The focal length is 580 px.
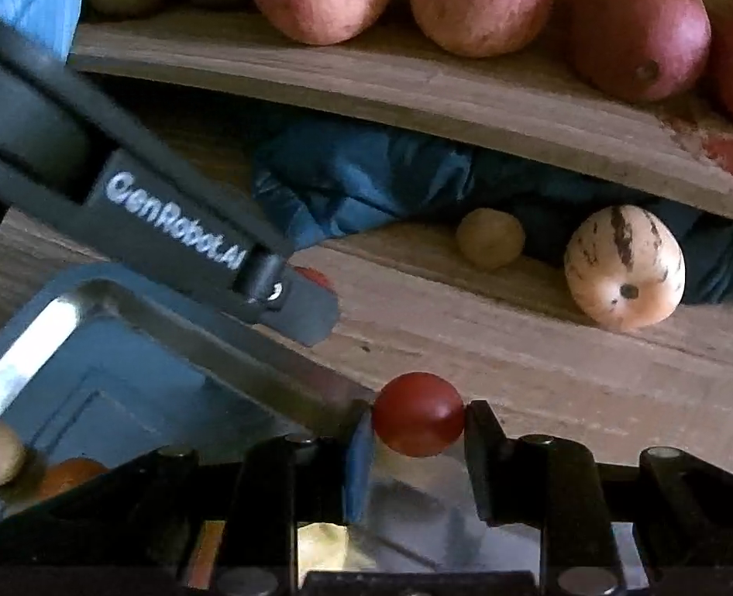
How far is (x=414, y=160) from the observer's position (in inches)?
9.82

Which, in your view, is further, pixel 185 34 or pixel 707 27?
pixel 185 34

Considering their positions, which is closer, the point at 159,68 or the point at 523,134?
the point at 523,134

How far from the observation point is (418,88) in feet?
0.778

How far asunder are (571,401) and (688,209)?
0.099 metres

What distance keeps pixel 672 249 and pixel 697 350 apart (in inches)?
2.09

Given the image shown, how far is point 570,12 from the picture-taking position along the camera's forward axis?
23.0cm

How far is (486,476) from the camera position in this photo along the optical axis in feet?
0.345

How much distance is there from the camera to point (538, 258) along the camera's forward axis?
0.259 metres

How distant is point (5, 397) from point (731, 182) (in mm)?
320

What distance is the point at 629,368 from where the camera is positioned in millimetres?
223

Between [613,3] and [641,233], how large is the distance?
96 millimetres

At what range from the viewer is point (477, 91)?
0.234 metres

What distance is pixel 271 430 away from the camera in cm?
21.3

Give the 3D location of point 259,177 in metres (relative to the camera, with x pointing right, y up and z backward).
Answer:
(-0.053, 0.059, -0.280)

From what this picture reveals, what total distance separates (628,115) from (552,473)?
7.51 inches

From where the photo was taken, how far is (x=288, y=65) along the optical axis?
25.3 cm

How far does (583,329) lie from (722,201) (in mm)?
80

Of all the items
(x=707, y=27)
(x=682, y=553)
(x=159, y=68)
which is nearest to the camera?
(x=682, y=553)

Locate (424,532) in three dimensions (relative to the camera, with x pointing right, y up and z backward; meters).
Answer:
(0.018, -0.080, -0.187)

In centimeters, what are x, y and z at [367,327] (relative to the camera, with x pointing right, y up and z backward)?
(0.0, -1.2, -24.3)

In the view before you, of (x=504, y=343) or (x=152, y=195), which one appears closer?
(x=152, y=195)

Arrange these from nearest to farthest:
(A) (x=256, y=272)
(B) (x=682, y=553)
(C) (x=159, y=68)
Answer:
(B) (x=682, y=553) < (A) (x=256, y=272) < (C) (x=159, y=68)
